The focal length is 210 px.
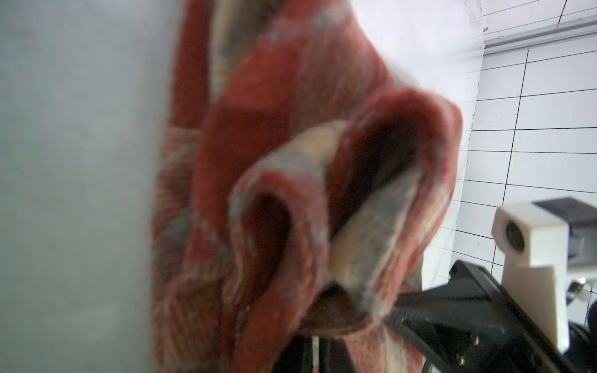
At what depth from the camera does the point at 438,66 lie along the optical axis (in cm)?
25.6

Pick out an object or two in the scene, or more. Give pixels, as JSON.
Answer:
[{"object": "plaid skirt", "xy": [291, 93]}]

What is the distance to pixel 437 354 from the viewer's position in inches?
6.41

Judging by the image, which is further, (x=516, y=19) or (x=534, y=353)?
(x=516, y=19)

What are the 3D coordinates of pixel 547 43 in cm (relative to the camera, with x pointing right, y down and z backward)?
(61.5, -33.1, -50.4)

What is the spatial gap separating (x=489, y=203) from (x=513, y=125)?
203 mm

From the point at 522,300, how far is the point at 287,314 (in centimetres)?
19.8

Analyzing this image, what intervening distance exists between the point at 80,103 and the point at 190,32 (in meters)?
0.030

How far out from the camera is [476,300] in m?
0.160

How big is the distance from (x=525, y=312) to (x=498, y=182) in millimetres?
571

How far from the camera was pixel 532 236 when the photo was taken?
0.410 feet

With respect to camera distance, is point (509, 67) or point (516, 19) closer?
point (516, 19)

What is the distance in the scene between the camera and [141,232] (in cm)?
5.9

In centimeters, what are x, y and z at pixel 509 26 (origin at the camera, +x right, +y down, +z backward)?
(50.7, -36.1, -49.5)

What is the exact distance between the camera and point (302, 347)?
6.8cm

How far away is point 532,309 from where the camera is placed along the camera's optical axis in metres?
0.145

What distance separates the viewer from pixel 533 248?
12.6 centimetres

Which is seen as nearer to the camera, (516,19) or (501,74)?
(516,19)
